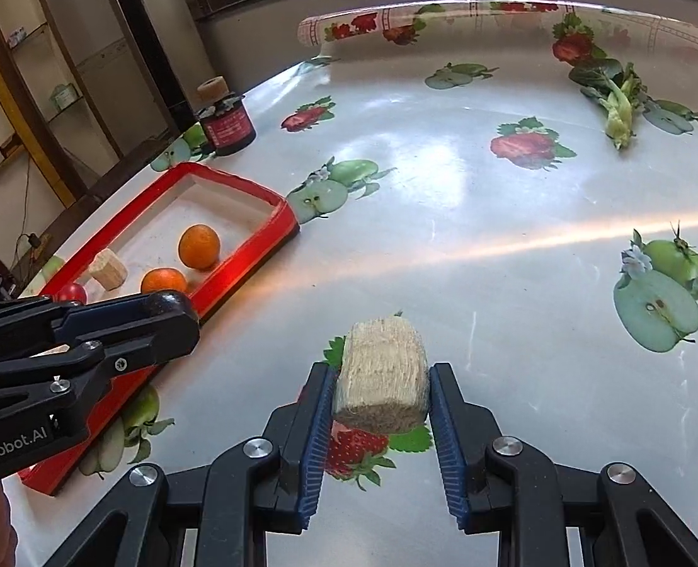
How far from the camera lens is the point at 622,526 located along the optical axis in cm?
4.5

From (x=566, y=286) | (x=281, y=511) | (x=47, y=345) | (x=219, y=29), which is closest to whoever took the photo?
(x=281, y=511)

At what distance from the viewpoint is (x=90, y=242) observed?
0.344 meters

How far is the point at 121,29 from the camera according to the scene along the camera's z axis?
138.1 centimetres

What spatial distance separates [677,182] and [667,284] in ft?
0.386

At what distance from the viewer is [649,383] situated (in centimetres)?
14.7

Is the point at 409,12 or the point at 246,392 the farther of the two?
the point at 409,12

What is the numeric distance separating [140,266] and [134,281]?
2.0 cm

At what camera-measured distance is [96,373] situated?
10.7 centimetres

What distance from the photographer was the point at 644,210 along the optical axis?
214 millimetres

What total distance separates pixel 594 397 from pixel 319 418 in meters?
0.142

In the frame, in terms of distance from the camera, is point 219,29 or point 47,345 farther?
point 219,29

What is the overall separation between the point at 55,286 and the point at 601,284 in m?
0.479

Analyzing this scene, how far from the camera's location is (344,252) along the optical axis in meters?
0.267

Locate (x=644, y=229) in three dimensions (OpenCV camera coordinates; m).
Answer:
(0.199, -0.036, 0.205)

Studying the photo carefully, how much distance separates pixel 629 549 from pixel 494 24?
579mm

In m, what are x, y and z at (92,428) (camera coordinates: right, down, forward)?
(-0.175, 0.098, 0.207)

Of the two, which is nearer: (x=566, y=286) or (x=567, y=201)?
(x=566, y=286)

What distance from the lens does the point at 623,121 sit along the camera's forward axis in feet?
0.838

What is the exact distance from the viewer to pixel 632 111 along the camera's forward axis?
11.50 inches

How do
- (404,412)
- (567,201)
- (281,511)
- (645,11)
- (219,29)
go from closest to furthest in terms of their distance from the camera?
(281,511), (404,412), (567,201), (645,11), (219,29)

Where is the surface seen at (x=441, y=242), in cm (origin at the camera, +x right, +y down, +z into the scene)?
(6.1, -2.7, 24.8)

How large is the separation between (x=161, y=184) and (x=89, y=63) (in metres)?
1.986
